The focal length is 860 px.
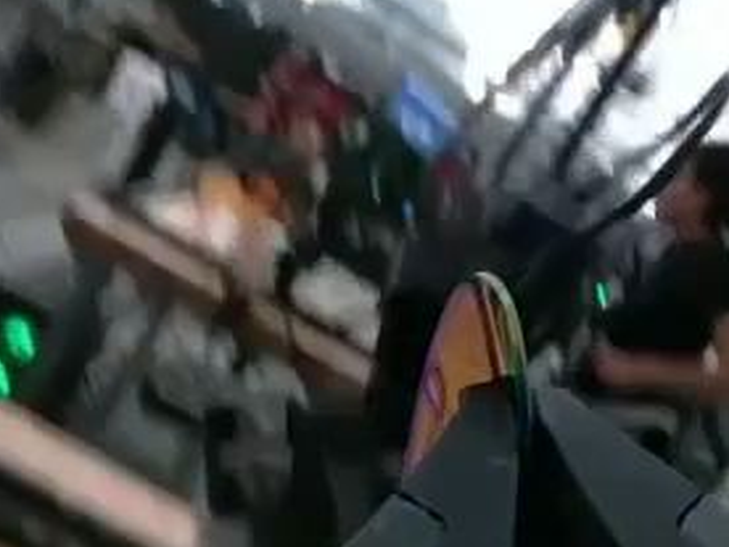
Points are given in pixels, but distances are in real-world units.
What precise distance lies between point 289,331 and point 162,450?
117.9 centimetres

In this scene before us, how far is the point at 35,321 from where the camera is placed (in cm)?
211.8

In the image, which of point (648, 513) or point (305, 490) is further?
point (305, 490)

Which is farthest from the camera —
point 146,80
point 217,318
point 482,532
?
point 146,80

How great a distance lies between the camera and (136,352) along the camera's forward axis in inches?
106.03

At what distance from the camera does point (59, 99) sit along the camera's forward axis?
5.150 meters

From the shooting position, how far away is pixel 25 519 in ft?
2.159

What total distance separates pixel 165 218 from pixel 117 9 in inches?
138.34

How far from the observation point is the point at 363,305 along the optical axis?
2.063 metres

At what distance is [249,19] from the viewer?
4918 millimetres

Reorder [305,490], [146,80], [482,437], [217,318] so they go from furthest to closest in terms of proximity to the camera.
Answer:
[146,80] → [217,318] → [305,490] → [482,437]

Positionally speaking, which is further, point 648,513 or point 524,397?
point 524,397

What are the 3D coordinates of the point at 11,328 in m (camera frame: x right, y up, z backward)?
(-0.832, -0.133, -2.121)

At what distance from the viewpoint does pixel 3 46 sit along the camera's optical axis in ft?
16.803

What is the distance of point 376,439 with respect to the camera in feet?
1.124

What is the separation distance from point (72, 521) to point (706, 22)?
401.6 centimetres

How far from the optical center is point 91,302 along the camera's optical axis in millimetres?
1905

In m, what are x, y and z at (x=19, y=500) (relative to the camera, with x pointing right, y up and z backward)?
(-0.261, -0.174, -0.677)

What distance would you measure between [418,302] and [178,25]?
497.7cm

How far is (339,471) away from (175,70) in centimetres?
495.9

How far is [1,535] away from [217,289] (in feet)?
3.474

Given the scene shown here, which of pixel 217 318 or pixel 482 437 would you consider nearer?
pixel 482 437

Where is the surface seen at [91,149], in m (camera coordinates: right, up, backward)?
(-1.579, 0.724, -5.172)
